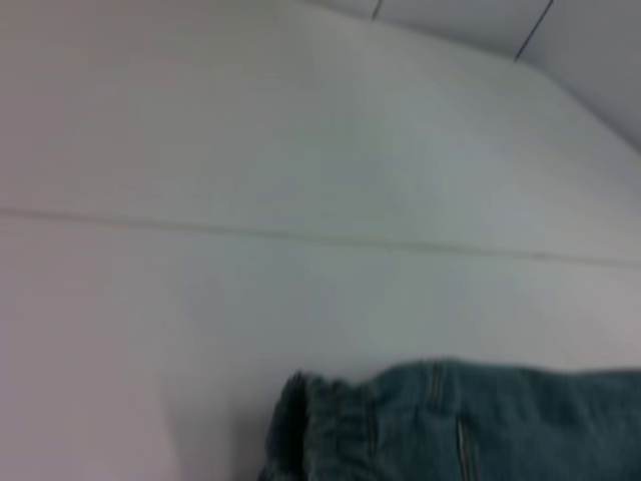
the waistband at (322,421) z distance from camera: 0.294 m
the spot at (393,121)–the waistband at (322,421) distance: 0.479 m
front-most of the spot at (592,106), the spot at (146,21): the spot at (146,21)
